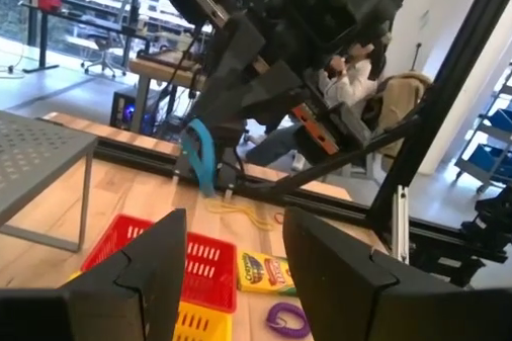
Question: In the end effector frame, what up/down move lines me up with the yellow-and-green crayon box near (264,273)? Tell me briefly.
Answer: It's 0.233 m down.

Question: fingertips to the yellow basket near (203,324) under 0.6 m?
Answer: Yes

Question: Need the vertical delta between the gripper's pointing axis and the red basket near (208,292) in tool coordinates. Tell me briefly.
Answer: 0.226 m down relative to the gripper axis.

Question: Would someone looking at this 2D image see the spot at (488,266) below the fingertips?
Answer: Yes.

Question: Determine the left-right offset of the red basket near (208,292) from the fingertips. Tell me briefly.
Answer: Just about 0.012 m to the left.

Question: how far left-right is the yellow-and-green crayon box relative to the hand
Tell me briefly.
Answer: It comes to 0.063 m to the right.

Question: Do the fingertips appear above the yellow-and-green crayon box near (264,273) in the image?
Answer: Yes.

